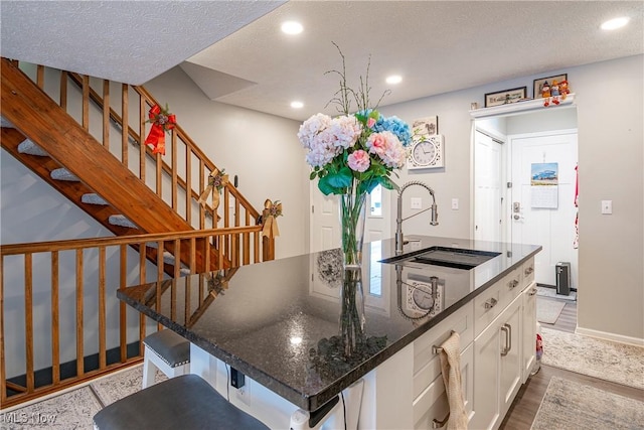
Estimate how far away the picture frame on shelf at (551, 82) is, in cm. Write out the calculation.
Endpoints: (533, 87), (567, 80)
Actual span ~ 32.4 cm
Span in the image = sqrt((567 - 533)**2 + (87 - 80)**2) = 35 px
Focal length ~ 350 px
Depth = focal length * actual span / span in the image = 350 * 32.4 / 35 = 324.0 cm
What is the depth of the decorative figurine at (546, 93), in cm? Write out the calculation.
Endpoints: (546, 81), (546, 106)
Actual span ~ 22.9 cm
Span in the image = 106 - 81 = 25 px
Depth = focal length * actual span / span in the image = 350 * 22.9 / 25 = 320.6 cm
